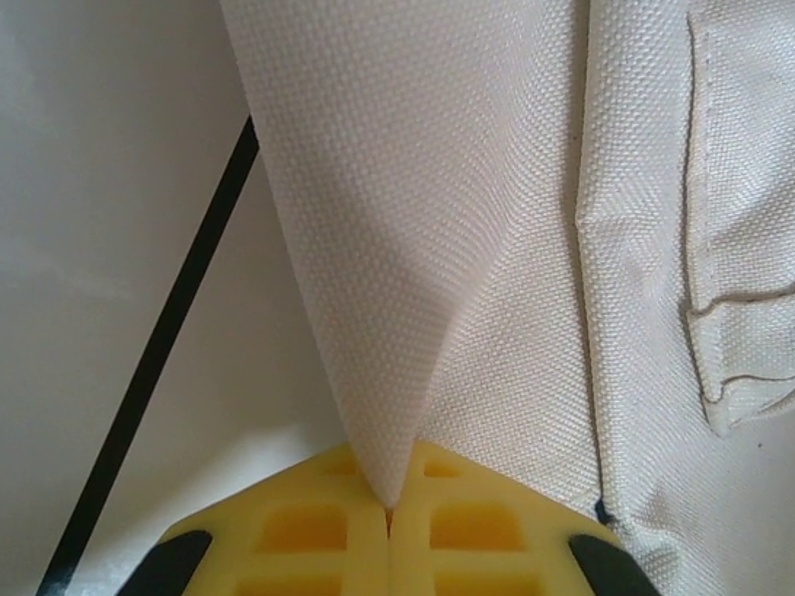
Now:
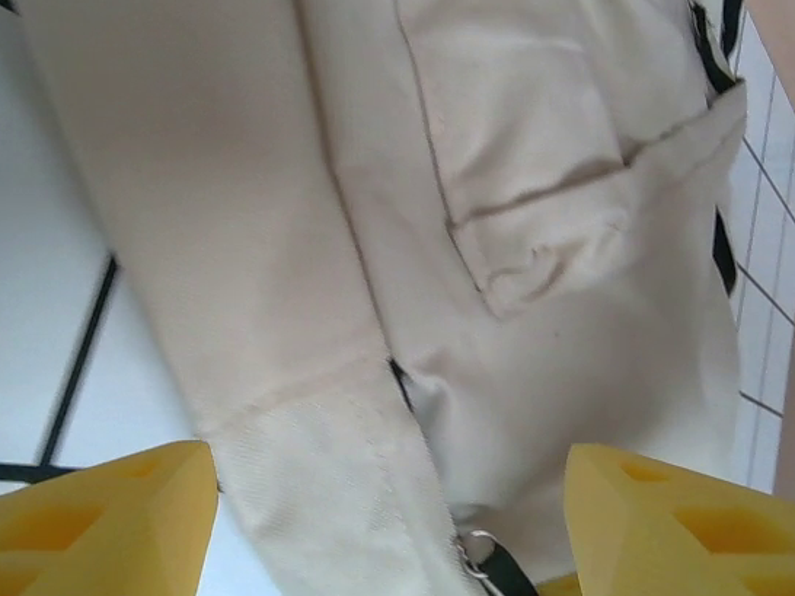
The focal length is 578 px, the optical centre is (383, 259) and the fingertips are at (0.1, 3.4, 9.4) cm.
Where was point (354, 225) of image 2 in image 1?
[584, 301]
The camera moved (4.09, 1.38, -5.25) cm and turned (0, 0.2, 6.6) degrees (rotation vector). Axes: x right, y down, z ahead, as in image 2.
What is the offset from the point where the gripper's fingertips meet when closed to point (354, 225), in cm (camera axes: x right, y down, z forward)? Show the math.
Match in image 1: (584, 301)
Lens distortion: small
With the camera's turn undone = (584, 301) rotated by (0, -0.2, -6.6) degrees = (585, 278)
Disparity in x = 585 − 354 = 231 px
Pixels from centre = 585 − 383 = 202 px
Depth = (focal length × move right − pixels from centre × move ahead) / disparity = (578 × 4.09 − 202 × (-5.25)) / 231 = (2364.02 − (-1060.5)) / 231 = 3424.52 / 231 = 14.8 cm
Right of the camera = (x − centre x) × depth / focal length = (354 − 383) × 14.8 / 578 = -0.7 cm
Down from the camera = (y − centre y) × depth / focal length = (225 − 259) × 14.8 / 578 = -0.9 cm
From the fingertips = (right, down, depth) − fingertips = (-0.7, -0.9, 14.8) − (0.1, 3.4, 9.4) = (-0.8, -4.3, 5.4) cm
If I closed now, would that point be between the fingertips? no
